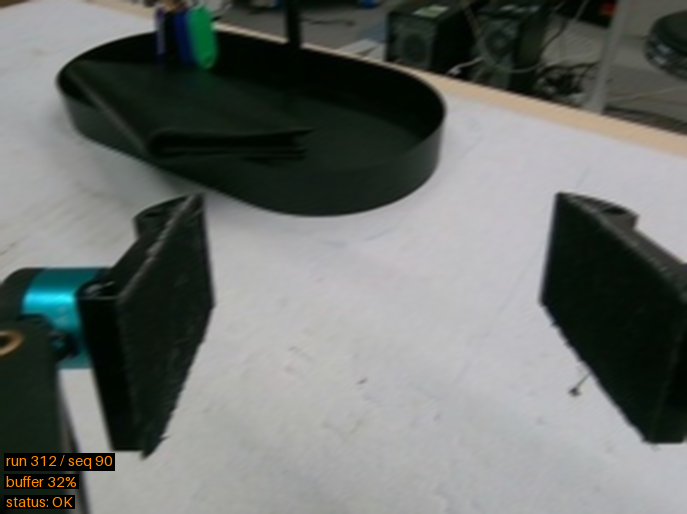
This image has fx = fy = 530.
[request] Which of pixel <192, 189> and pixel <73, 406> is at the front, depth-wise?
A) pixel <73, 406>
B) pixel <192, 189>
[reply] A
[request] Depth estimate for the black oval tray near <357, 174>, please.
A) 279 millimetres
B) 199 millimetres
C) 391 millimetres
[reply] A
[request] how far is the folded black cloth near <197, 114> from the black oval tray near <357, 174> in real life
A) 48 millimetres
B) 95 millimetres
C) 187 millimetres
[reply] B
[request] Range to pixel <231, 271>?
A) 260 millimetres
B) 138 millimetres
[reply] A
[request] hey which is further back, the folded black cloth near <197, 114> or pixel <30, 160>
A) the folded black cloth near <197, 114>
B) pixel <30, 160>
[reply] B
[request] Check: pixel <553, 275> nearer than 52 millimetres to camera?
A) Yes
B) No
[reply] B
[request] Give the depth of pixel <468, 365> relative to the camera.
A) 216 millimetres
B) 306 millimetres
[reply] A
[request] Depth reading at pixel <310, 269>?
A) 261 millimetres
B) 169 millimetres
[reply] A
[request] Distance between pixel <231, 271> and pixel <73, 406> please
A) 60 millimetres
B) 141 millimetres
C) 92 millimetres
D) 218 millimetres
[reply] C
